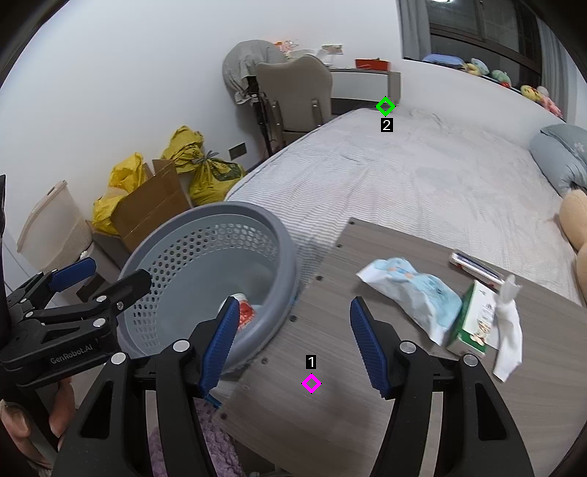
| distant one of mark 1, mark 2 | mark 2 |
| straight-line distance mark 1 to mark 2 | 60.1 in |
